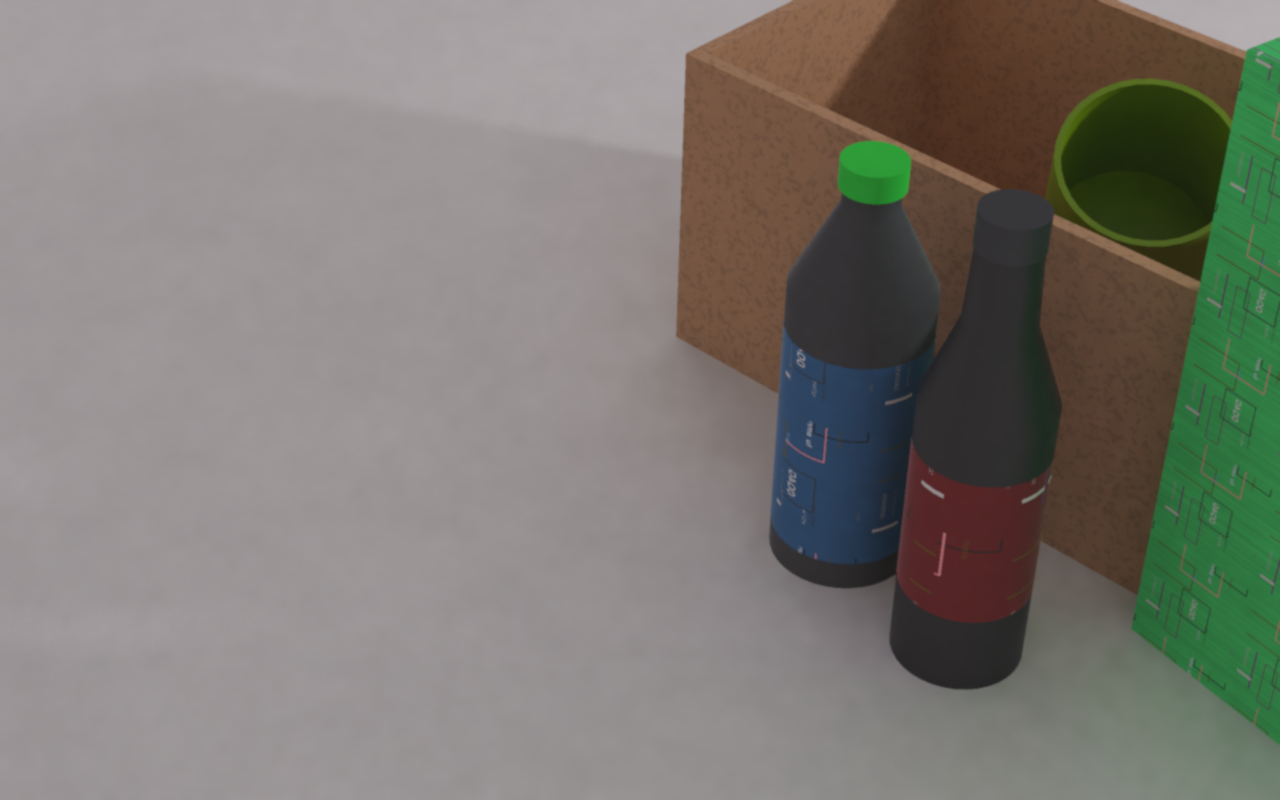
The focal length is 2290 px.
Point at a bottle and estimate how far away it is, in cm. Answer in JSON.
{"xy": [980, 462], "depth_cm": 93.5}
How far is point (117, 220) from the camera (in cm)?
130.3
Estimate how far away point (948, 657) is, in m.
1.00
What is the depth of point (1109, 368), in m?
1.01
